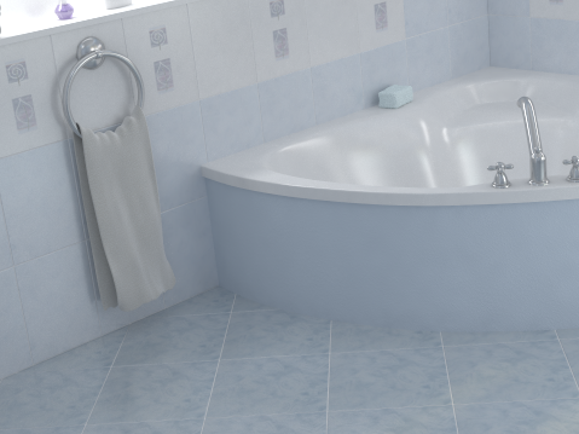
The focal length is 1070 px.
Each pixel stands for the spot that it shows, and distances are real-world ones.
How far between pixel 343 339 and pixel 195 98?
94cm

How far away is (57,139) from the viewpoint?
10.6ft

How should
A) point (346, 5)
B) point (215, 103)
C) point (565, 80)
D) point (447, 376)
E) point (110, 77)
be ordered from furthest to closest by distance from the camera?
1. point (565, 80)
2. point (346, 5)
3. point (215, 103)
4. point (110, 77)
5. point (447, 376)

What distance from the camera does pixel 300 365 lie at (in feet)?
10.3

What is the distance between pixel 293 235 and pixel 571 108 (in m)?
1.33

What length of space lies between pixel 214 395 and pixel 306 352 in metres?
0.34

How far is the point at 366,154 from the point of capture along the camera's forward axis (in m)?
3.91

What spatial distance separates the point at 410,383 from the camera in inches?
117

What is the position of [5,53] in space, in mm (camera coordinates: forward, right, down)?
(3053, -818, -470)

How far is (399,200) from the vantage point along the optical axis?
10.3 feet

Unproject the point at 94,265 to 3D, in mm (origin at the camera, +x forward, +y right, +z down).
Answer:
(3351, -611, 152)

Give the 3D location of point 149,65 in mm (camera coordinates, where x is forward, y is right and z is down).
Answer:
(3390, -446, -481)

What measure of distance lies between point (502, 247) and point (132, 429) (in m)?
1.17

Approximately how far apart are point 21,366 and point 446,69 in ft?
6.87

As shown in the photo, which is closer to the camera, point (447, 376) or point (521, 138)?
point (447, 376)

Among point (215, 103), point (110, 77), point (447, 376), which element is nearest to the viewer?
point (447, 376)

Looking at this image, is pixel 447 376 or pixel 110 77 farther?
pixel 110 77

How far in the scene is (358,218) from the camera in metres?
3.23

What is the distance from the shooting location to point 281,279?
3482 millimetres

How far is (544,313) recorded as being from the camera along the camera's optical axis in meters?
3.19

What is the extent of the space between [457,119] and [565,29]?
1.84ft

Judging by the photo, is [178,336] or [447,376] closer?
[447,376]

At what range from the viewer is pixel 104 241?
3.31m
